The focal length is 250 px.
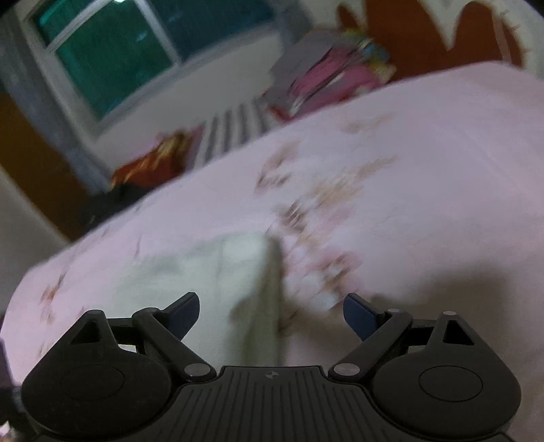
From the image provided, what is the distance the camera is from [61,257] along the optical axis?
52.0 cm

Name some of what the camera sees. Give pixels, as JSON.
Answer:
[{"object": "window", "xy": [112, 50]}]

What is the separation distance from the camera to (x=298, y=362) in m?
0.17

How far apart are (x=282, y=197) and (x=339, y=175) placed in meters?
0.07

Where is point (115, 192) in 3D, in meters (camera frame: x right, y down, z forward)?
(-0.779, -0.152, 1.091)

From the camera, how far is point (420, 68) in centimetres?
80.2

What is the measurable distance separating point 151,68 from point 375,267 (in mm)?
1922

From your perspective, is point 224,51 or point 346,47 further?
point 224,51

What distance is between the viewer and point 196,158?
1.25 metres

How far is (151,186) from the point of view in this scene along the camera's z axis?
1.09 meters

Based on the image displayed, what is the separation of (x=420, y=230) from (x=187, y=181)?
39.0 cm

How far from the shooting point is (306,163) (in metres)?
0.34

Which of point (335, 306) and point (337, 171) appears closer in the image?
point (335, 306)

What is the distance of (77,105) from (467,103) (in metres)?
2.28

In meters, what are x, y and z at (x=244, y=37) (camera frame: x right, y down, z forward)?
(-0.185, -1.254, 1.390)

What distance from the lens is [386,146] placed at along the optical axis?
298mm

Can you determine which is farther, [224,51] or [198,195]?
[224,51]

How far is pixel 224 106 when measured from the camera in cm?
166.4
